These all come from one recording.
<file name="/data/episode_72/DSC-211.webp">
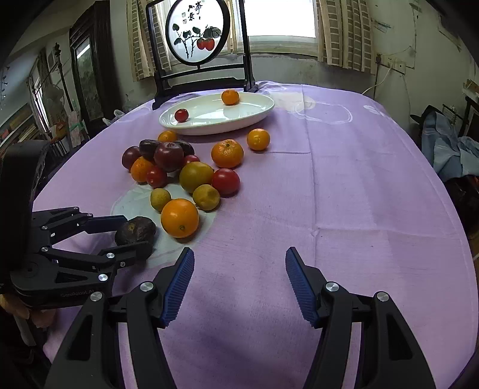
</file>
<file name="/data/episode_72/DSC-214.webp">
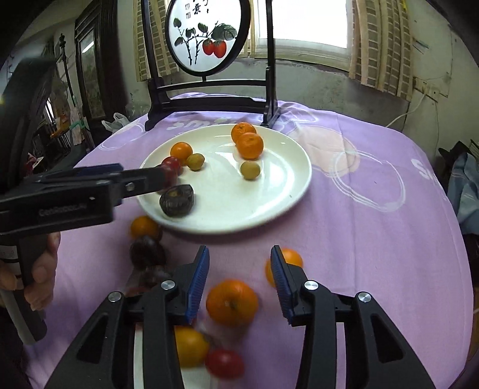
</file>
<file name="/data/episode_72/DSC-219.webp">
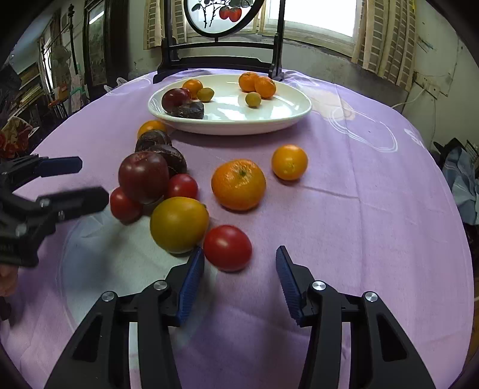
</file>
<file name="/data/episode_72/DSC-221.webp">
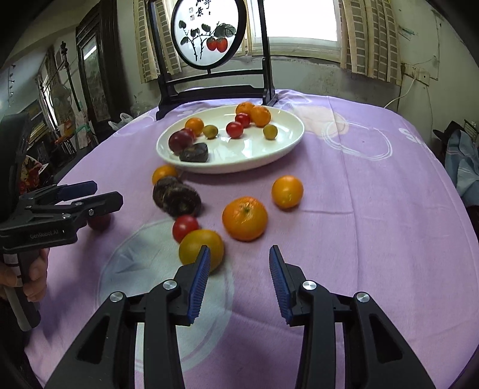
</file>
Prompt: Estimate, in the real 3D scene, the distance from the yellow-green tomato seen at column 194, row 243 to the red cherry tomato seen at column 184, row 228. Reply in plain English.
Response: The distance is about 3.0 cm.

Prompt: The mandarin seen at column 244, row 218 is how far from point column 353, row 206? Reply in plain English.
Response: Best guess: 13.1 cm.

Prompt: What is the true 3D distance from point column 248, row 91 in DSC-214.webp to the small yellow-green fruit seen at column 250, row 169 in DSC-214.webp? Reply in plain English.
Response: ~90.6 cm

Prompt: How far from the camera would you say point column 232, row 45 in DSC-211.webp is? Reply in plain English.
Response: Estimated at 82.8 cm.

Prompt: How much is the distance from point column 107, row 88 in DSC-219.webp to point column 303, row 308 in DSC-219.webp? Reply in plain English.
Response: approx 145.9 cm

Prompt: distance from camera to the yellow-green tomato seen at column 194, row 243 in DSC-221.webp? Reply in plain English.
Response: The depth is 14.4 cm.

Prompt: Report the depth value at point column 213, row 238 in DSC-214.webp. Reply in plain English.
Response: That's 20.5 cm.

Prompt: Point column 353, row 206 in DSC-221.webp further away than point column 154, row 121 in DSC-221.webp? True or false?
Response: false

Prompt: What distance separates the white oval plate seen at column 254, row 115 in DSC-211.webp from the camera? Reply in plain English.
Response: Approximately 28.9 cm.

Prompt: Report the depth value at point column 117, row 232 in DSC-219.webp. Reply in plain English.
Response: Roughly 13.1 cm.

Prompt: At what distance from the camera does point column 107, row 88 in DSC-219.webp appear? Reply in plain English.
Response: 81.9 cm.

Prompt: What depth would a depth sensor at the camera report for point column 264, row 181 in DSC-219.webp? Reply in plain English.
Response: Its depth is about 14.3 cm.

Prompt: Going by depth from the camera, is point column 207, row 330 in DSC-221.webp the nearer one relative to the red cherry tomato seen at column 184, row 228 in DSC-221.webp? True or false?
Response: true

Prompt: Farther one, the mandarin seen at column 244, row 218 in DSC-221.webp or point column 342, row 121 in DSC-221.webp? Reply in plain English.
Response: Point column 342, row 121 in DSC-221.webp sits farther back.

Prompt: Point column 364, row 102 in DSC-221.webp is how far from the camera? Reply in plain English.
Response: It's about 75.6 cm away.

